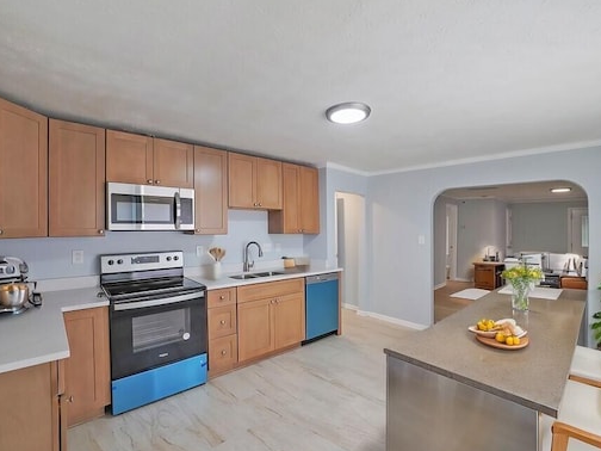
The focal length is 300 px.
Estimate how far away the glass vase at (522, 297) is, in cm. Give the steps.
Edges: (522, 280), (522, 312)
True size ≈ 21.7 cm
Apparent size = 312 - 280 = 32 px
Depth = focal length × true size / apparent size = 300 × 21.7 / 32 = 203.4 cm
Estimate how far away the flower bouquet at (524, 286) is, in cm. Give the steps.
Edges: (522, 262), (522, 312)
True size ≈ 33.7 cm
Apparent size = 312 - 262 = 50 px
Depth = focal length × true size / apparent size = 300 × 33.7 / 50 = 202.2 cm
